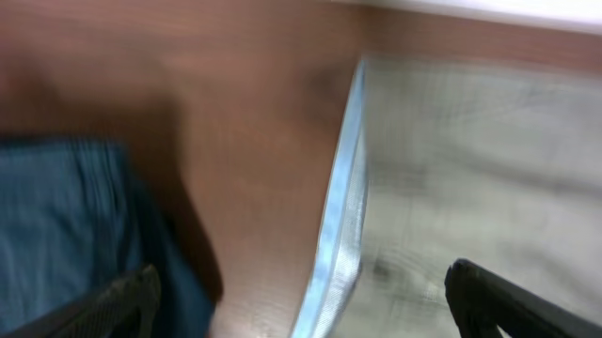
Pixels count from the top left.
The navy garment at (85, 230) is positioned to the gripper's left.
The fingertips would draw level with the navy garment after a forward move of 8.7 cm.
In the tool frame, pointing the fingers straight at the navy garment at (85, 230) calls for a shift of 14.0 cm to the left and 4.9 cm down.
